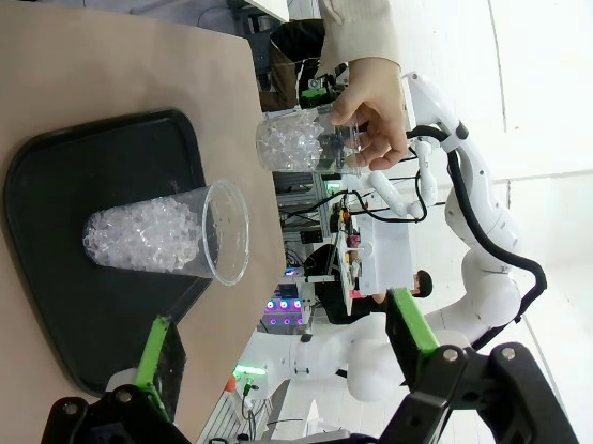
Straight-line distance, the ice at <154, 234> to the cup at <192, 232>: 4 cm.
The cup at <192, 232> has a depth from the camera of 29 cm.
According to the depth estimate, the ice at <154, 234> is 31 cm from the camera.
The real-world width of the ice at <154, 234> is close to 6 cm.
